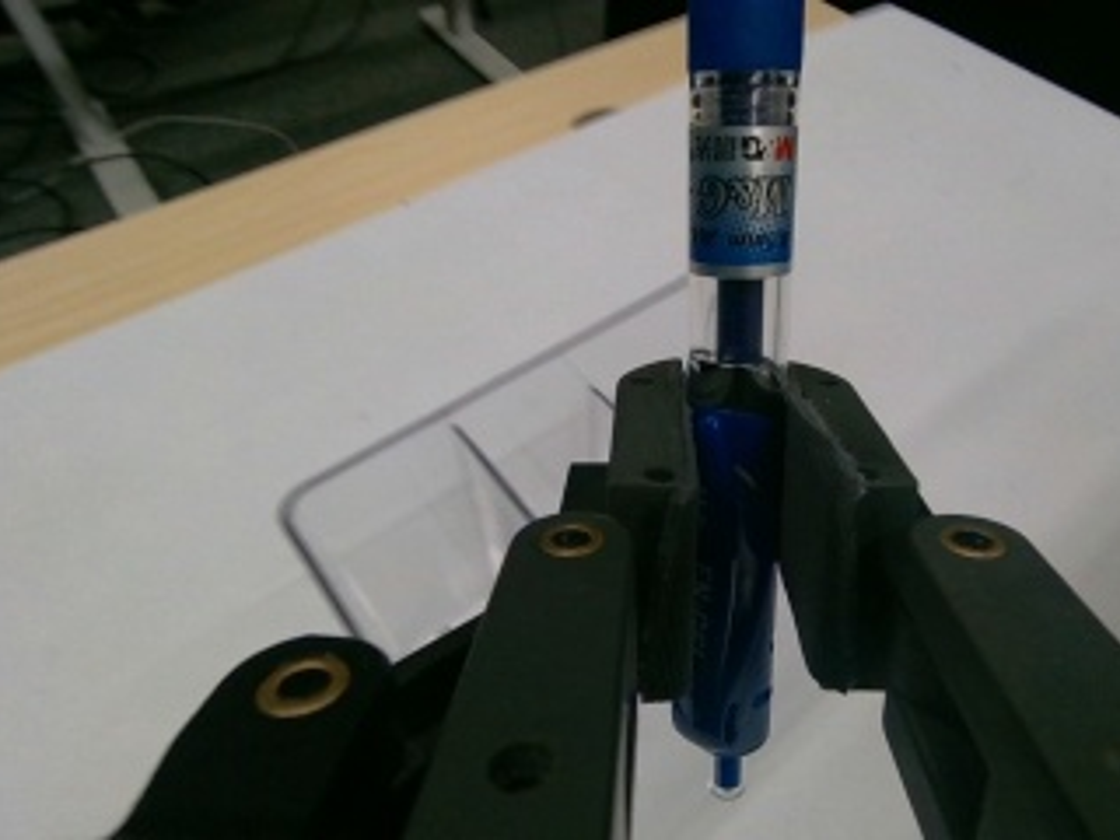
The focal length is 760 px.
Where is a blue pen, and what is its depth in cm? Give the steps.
Location: (740, 288)
Endpoints: (692, 397), (779, 399)
Apparent size = sqrt((779 - 692)^2 + (399 - 397)^2) = 87 px
Real size: about 1.2 cm
Distance from the camera = focal length * real size / apparent size = 760 * 1.2 / 87 = 10.5 cm
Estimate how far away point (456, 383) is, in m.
0.312
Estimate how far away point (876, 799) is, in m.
0.229
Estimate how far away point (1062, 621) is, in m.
0.063
